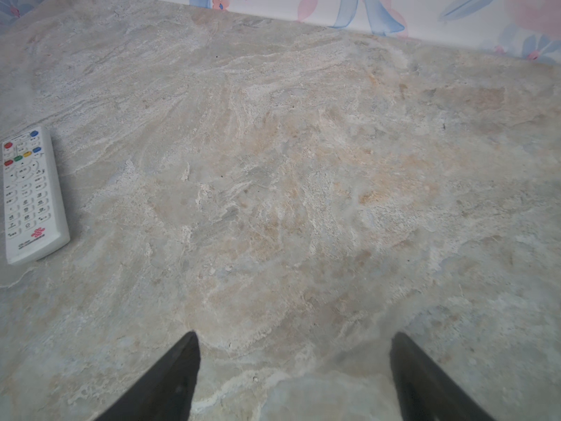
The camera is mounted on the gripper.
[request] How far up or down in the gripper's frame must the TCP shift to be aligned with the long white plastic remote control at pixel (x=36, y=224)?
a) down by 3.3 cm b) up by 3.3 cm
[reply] a)
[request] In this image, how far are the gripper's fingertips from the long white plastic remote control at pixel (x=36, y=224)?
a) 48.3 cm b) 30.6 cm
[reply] b)
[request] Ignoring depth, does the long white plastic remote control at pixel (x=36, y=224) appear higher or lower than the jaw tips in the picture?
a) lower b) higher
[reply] b)
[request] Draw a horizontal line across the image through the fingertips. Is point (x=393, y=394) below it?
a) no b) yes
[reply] b)
